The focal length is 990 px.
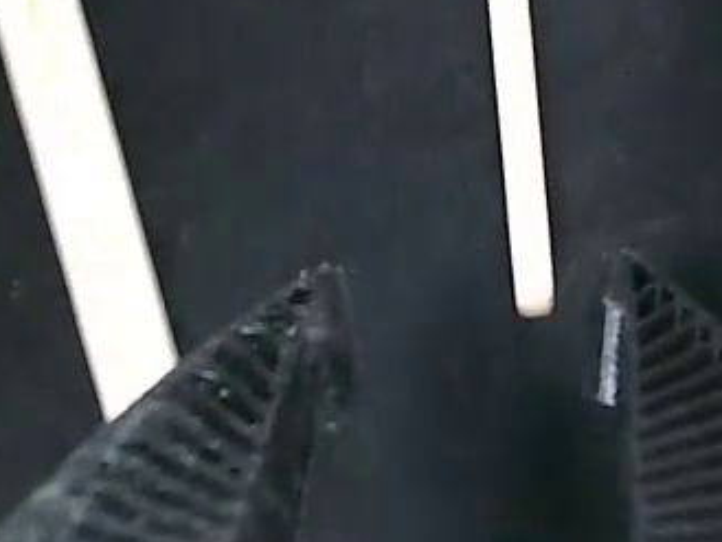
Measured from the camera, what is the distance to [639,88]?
0.145 meters

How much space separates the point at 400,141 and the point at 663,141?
0.131ft

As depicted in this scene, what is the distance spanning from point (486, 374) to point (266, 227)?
1.57 inches

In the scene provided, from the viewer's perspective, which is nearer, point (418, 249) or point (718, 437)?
point (718, 437)

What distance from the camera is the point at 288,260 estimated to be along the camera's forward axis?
0.494 ft

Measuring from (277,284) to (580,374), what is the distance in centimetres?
4.8

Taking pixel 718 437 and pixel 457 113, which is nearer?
pixel 718 437

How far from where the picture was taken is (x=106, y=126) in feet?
0.488

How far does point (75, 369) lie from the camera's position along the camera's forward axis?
15.5 cm

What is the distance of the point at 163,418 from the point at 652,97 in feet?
0.280

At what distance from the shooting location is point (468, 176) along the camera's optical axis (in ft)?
0.482

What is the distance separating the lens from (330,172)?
0.148 m

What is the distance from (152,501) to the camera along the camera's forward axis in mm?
96

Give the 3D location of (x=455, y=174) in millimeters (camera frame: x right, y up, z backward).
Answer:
(14, 14, -147)

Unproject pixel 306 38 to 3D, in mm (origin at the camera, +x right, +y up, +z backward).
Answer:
(-8, 34, -144)

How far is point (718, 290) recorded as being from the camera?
14.9cm

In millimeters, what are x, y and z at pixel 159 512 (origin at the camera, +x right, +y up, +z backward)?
(-18, -22, -95)

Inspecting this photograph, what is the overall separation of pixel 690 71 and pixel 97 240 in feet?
0.302

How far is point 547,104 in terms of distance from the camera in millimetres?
145

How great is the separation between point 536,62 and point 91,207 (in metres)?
0.070

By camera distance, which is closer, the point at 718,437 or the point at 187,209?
the point at 718,437
